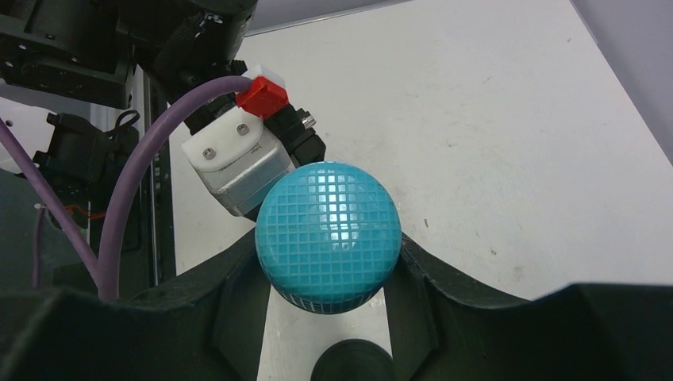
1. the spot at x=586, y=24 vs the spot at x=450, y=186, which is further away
The spot at x=586, y=24.
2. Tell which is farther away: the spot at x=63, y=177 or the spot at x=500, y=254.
The spot at x=500, y=254.
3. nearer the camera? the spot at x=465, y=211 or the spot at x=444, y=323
The spot at x=444, y=323.
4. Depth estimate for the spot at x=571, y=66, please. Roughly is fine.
54 cm.
